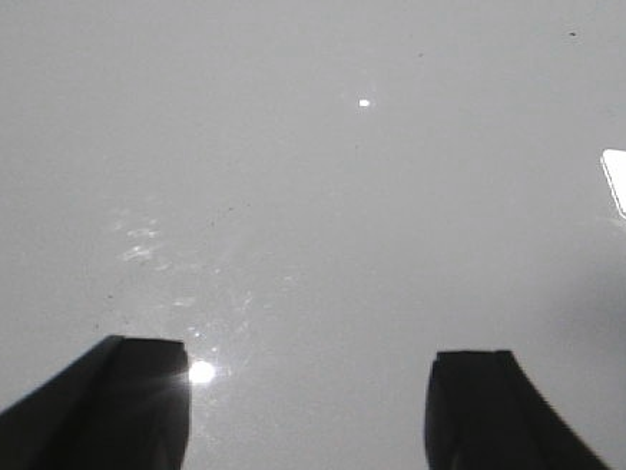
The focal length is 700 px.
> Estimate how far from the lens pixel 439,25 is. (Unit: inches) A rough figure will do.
25
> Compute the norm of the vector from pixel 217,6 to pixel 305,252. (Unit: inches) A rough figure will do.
11
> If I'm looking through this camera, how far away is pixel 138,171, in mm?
473
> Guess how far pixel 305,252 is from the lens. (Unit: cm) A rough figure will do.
44
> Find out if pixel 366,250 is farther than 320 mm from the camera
Yes
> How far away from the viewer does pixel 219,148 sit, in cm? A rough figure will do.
50
